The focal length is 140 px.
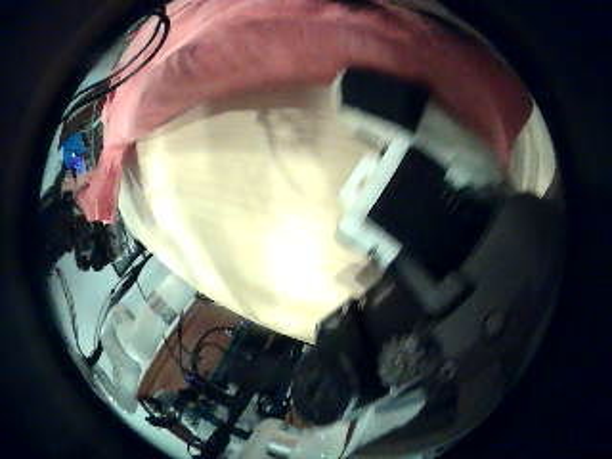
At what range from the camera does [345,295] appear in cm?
10.7

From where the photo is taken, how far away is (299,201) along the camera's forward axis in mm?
74

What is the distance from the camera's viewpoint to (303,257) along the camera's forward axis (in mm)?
96

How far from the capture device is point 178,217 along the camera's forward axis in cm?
12.3

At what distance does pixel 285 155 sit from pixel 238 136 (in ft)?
0.093

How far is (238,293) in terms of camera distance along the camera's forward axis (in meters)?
0.177

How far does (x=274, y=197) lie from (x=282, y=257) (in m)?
0.046

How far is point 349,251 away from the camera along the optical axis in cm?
8.2

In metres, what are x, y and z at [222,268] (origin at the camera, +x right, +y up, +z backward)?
(-0.089, -0.049, -0.148)

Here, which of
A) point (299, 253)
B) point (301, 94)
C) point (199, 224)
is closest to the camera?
point (301, 94)

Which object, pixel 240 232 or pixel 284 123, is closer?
pixel 284 123

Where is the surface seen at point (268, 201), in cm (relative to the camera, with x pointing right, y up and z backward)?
(-1.8, 1.4, -7.9)

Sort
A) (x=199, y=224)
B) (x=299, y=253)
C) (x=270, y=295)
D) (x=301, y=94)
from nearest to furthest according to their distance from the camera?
(x=301, y=94)
(x=299, y=253)
(x=199, y=224)
(x=270, y=295)

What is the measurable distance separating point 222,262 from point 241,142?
124 mm

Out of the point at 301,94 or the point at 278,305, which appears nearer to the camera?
the point at 301,94

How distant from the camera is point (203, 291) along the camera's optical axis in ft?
0.832

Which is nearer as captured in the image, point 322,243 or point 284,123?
point 284,123

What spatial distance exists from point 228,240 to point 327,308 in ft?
0.368

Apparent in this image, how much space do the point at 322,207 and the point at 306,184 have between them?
0.014 meters

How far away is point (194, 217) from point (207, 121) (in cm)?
8.5

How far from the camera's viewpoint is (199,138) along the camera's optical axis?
6.8 cm

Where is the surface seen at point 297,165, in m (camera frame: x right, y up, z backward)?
(-0.002, 0.028, -0.063)

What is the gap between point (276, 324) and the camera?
0.680 ft
